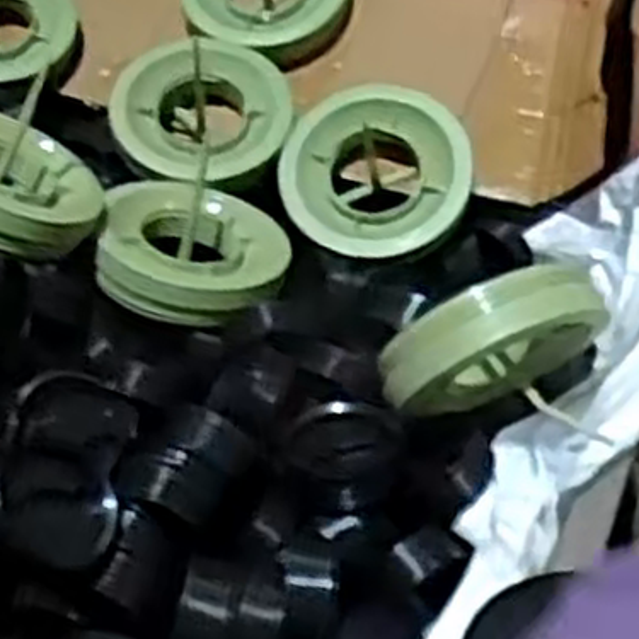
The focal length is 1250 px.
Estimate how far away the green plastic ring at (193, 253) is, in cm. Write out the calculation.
Edge pixels: (94, 253), (292, 253)
Physical size ≈ 13.2 cm
Size in pixels = 292 - 94 = 198 px
Distance from the camera = focal length * physical size / size in pixels = 1250 * 13.2 / 198 = 83.3 cm
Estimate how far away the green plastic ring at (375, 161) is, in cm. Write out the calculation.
Edge pixels: (277, 172), (473, 172)
Physical size ≈ 14.0 cm
Size in pixels = 473 - 277 = 196 px
Distance from the camera = focal length * physical size / size in pixels = 1250 * 14.0 / 196 = 89.3 cm
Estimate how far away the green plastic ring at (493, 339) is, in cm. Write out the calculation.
Edge pixels: (381, 389), (604, 299)
Physical size ≈ 13.9 cm
Size in pixels = sqrt((604 - 381)^2 + (389 - 299)^2) = 240 px
Distance from the camera = focal length * physical size / size in pixels = 1250 * 13.9 / 240 = 72.4 cm
